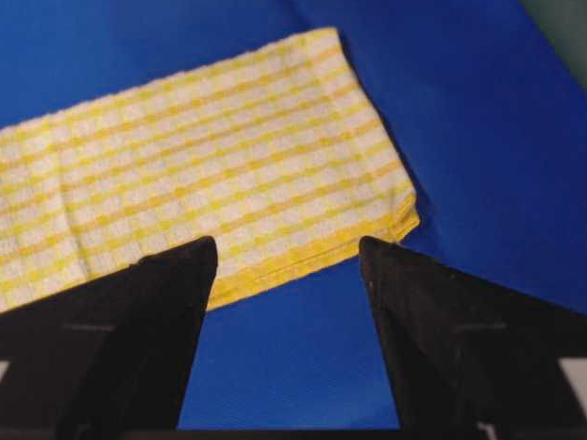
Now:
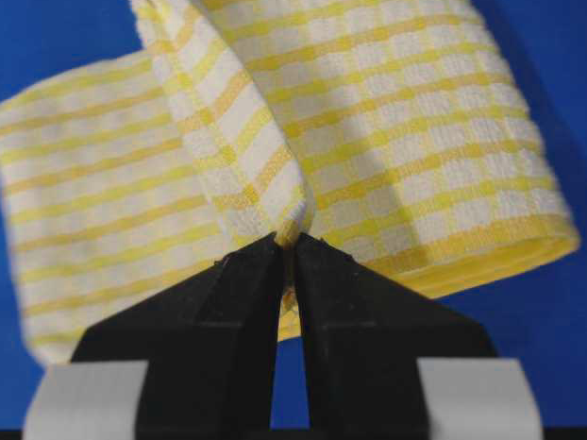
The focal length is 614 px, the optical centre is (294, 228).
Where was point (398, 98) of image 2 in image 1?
[35, 228]
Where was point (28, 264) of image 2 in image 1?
out of view
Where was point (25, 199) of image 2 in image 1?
out of view
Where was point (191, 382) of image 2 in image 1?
on the gripper
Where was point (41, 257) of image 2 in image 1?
out of view
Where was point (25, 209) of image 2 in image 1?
out of view
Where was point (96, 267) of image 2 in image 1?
out of view
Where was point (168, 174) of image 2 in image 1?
out of view
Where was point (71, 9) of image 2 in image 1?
out of view
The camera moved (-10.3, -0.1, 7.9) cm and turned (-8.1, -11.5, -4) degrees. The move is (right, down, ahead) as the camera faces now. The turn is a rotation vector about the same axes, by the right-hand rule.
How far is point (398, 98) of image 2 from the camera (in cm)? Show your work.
Same point in image 1: (35, 228)
Lens distortion: small
Without the rotation = (35, 228) rotated by (8.1, 11.5, 4) degrees = (172, 130)
Disparity in x = 172 - 398 = -226 px
Pixels from centre = 172 - 294 = -122 px
Depth = (focal length · move right - pixels from centre · move ahead) / disparity = (614 · (-10.3) - (-122) · 7.9) / (-226) = (-6324.2 - (-963.8)) / (-226) = -5360.4 / (-226) = 23.7 cm
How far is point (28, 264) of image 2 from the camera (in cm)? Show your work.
Same point in image 1: out of view, so can't triangulate
Depth by eye ≈ 23.8 cm
